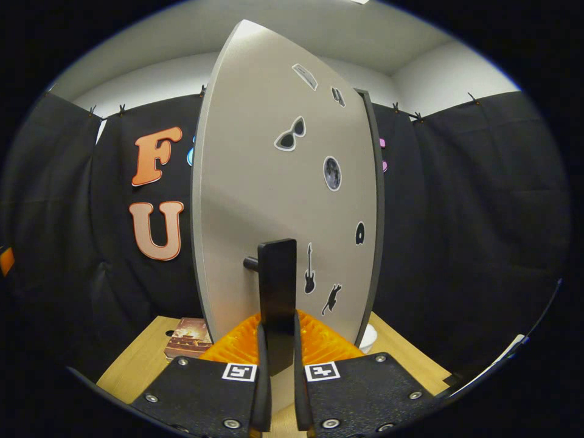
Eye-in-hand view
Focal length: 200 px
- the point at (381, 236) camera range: 40.8 cm
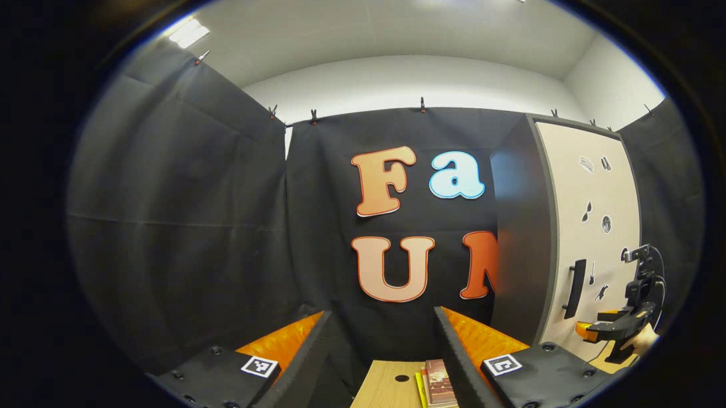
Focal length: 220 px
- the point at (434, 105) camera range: 90.9 cm
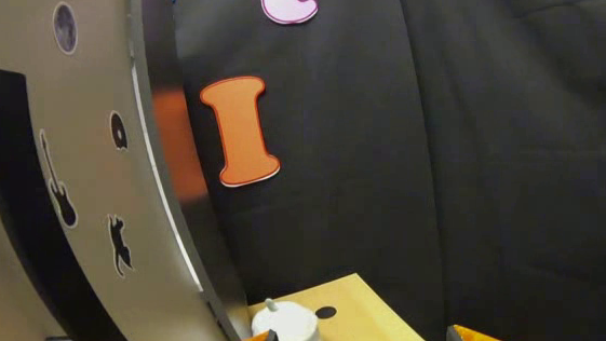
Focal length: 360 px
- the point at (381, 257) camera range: 107.3 cm
